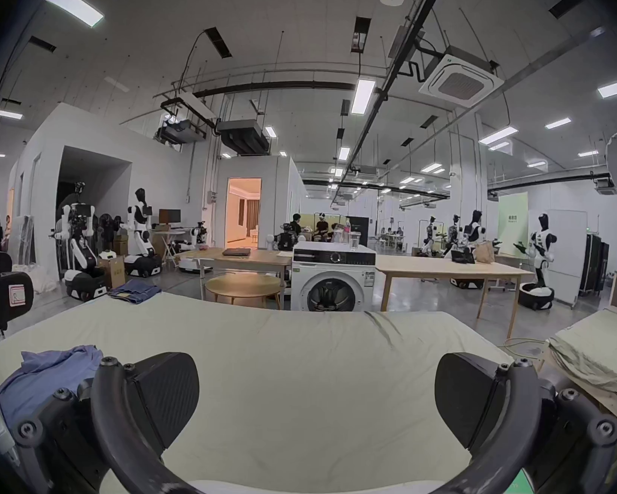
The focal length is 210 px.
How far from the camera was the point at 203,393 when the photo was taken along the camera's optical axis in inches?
16.54

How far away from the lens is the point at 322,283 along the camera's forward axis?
4.829 feet

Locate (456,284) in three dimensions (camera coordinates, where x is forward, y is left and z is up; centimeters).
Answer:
(355.8, -296.7, -75.2)

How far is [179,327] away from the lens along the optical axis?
0.73m

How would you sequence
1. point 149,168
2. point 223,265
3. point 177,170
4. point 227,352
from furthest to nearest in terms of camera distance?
point 177,170 → point 149,168 → point 223,265 → point 227,352

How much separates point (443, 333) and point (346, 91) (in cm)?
697.0

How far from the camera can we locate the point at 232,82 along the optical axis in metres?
4.57

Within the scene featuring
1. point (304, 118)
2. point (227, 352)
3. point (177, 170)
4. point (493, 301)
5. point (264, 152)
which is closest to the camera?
point (227, 352)

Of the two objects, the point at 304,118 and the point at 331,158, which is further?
the point at 331,158

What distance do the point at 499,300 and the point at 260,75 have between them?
24.175ft

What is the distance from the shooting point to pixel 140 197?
115.99 inches

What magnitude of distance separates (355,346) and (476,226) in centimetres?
401.3

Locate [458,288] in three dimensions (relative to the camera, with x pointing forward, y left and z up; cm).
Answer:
(350.3, -298.0, -81.4)

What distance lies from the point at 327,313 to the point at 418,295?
2.86 meters

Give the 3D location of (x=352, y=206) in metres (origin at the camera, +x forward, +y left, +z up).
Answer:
(7.839, -1.654, 1.532)

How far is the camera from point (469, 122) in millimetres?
4784

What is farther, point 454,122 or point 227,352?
point 454,122

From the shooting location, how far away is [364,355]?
662mm

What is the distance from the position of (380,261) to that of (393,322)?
867mm

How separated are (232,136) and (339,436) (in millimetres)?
5963

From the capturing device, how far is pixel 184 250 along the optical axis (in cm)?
359.3

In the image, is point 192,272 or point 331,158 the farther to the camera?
point 331,158

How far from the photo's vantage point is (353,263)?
1433mm
